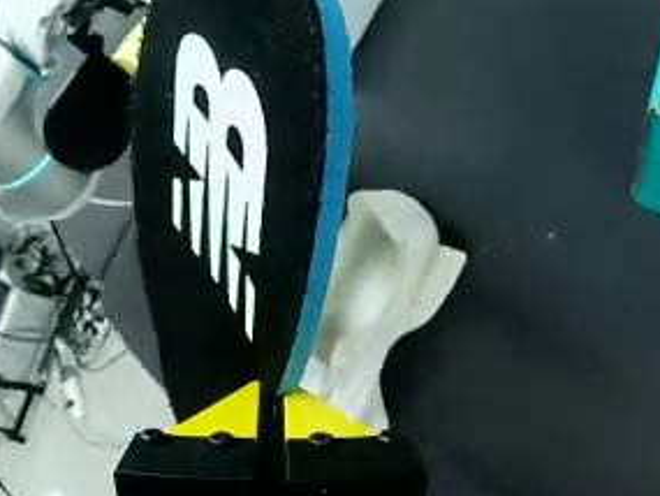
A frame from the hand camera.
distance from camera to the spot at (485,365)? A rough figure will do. 39 cm
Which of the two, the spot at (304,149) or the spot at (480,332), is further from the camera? the spot at (480,332)
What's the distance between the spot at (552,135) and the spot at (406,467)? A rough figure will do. 41 cm
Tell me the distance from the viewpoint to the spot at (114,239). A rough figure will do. 68 cm
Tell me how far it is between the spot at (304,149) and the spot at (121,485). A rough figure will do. 7 cm
